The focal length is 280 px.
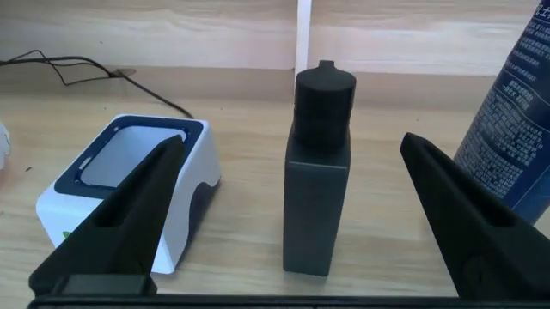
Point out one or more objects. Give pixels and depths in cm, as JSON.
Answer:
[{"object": "round black cap", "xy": [324, 105], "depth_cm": 13.1}]

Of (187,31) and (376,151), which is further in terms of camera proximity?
(187,31)

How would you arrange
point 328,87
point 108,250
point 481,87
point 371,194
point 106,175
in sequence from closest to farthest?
point 108,250 < point 328,87 < point 106,175 < point 371,194 < point 481,87

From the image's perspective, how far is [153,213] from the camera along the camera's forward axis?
9.0 centimetres

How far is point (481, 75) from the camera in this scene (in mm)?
494

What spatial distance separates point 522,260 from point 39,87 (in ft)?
2.088

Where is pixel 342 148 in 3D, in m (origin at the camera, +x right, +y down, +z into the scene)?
(0.036, -0.004, 0.146)

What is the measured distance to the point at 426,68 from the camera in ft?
1.629

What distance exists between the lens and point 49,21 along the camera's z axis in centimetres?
53.6

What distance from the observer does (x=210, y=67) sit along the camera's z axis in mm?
551

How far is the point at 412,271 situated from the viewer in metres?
0.213

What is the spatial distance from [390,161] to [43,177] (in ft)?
1.261

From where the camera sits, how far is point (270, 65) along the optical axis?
0.534m

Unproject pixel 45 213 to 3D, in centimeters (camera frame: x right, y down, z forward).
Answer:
(-15.8, 4.0, 19.3)

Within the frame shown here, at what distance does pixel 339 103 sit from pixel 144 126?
18.9 cm

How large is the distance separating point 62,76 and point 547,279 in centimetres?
66.2

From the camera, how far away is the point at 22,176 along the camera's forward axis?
0.997 feet
